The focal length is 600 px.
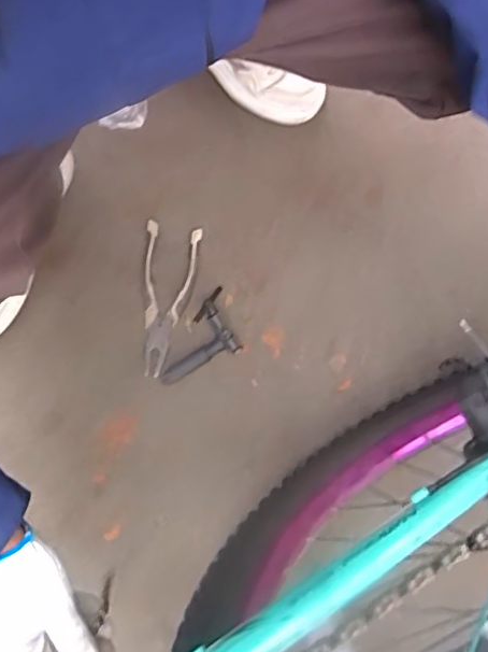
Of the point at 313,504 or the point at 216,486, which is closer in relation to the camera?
the point at 313,504

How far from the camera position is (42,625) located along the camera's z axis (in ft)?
1.558

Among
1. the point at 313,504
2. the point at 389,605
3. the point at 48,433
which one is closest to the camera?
the point at 389,605

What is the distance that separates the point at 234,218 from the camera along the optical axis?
78.7 centimetres

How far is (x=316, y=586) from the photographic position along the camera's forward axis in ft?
1.363

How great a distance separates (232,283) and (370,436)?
0.244 meters

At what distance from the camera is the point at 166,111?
0.780m

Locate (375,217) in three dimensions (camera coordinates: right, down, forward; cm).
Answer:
(16.7, -14.4, 81.1)

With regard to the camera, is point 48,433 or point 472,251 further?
point 472,251

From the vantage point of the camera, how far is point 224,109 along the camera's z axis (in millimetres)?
800

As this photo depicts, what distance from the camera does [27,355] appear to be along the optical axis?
2.407 feet

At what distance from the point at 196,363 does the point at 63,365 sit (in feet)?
0.550

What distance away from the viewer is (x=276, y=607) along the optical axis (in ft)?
1.370

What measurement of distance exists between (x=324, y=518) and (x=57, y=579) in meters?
0.273

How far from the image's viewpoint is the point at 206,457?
736 millimetres

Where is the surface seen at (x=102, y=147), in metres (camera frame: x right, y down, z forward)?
(-0.190, -0.238, 0.772)

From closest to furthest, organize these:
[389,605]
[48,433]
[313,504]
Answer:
[389,605]
[313,504]
[48,433]

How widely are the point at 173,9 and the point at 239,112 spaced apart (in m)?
0.577

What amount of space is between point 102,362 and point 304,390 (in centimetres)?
25.3

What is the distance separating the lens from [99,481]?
0.721 m

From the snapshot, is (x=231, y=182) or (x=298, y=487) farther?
(x=231, y=182)

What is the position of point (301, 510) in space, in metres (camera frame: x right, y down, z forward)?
(0.054, 0.186, 0.641)

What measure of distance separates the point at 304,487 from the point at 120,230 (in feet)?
1.266
